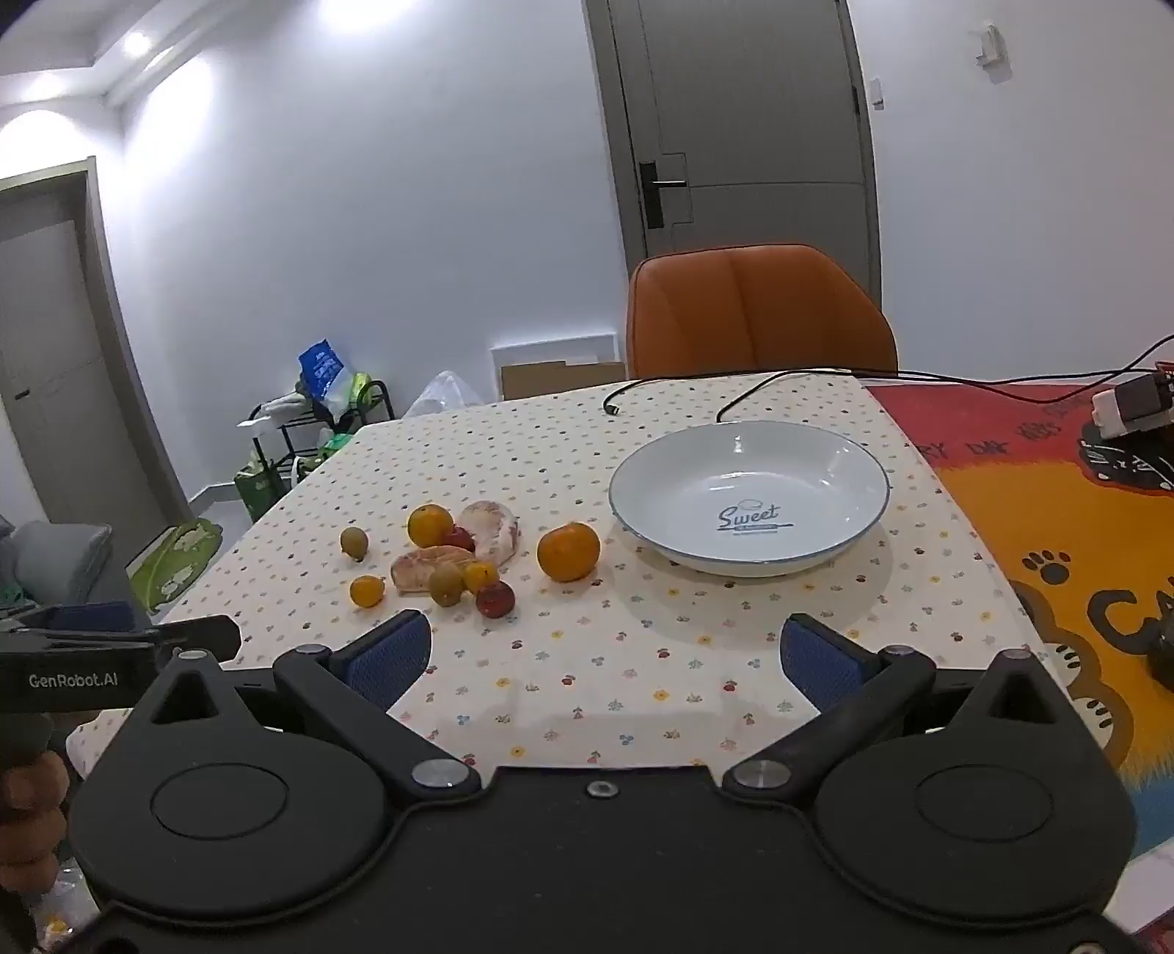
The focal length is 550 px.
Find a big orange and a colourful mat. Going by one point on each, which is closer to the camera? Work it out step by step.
Big orange: at (569, 552), depth ~ 36.4 cm
Colourful mat: at (1062, 529), depth ~ 32.2 cm
Comparison: 32.2 < 36.4
Answer: colourful mat
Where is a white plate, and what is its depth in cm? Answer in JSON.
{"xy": [843, 468], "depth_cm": 40.6}
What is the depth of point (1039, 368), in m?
0.836
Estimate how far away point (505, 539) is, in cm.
41.2
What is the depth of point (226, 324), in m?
1.953
